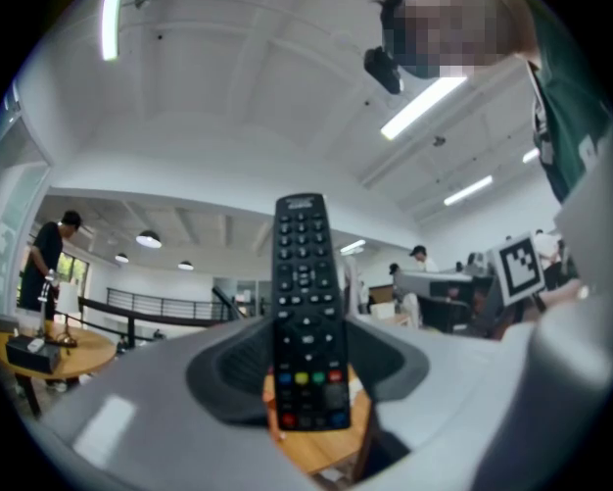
[request] Is the spot at pixel (309, 186) less than 1 metre out from the lens?
[reply] nope
[request] Of the spot at pixel (418, 185) and the spot at pixel (307, 130), which lies nearer to the camera?
[reply] the spot at pixel (307, 130)
[request] In terms of distance from the camera, by what margin does the spot at pixel (206, 259) exceed the spot at pixel (393, 218)? No need to be exact.
[reply] about 2.4 metres
[request] How much distance separates the camera from the spot at pixel (246, 244)? No need to be exact.
[reply] about 6.1 metres
[request] Give me the depth of the spot at pixel (439, 171). No need to be exact.
[reply] about 2.5 metres
[request] Calculate the distance from the spot at pixel (309, 186) to the spot at pixel (393, 218). No need to be exact.
[reply] about 2.3 metres
